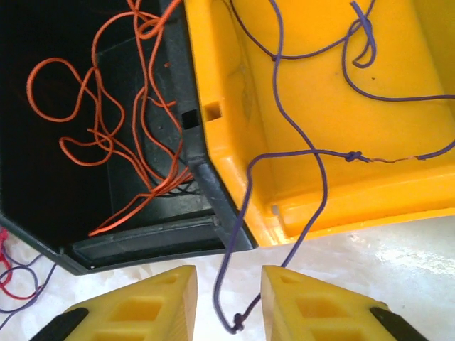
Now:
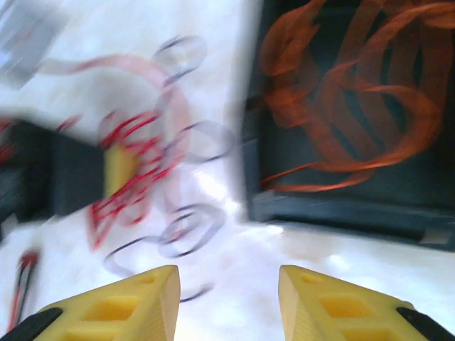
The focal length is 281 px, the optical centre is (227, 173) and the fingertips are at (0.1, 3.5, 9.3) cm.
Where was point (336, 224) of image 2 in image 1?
[142, 255]
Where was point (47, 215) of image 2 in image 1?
out of view
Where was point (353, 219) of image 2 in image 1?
[157, 246]
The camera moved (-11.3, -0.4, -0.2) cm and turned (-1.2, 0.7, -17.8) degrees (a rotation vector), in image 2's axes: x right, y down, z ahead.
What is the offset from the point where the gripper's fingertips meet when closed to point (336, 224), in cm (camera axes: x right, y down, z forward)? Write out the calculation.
In image 1: (142, 255)
Lens distortion: small
Without the rotation = (142, 255) rotated by (1.2, -0.7, 17.8) degrees = (119, 219)
Parallax in x = 119 - 336 = -217 px
Pixels from centre = 119 - 227 = -108 px
Depth = (focal length * move right - pixels from centre * move ahead) / parallax = (281 * (-11.3) - (-108) * (-0.2)) / (-217) = (-3175.3 - 21.6) / (-217) = -3196.9 / (-217) = 14.7 cm
Right of the camera = (x - centre x) * depth / focal length = (336 - 227) * 14.7 / 281 = 5.7 cm
Down from the camera = (y - centre y) * depth / focal length = (224 - 173) * 14.7 / 281 = 2.7 cm
From the fingertips = (right, down, depth) - fingertips = (5.7, 2.7, 14.7) - (0.1, 3.5, 9.3) = (5.6, -0.8, 5.4) cm
Between the fingers? no
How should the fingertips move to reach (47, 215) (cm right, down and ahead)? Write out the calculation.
In image 1: out of view, so can't triangulate
Depth: about 17.1 cm
Right of the camera: about -11.1 cm
Down from the camera: about 2.6 cm
From the fingertips = (right, down, depth) - fingertips = (-11.1, 2.6, 17.1) - (0.1, 3.5, 9.3) = (-11.2, -0.9, 7.8) cm
Between the fingers? no
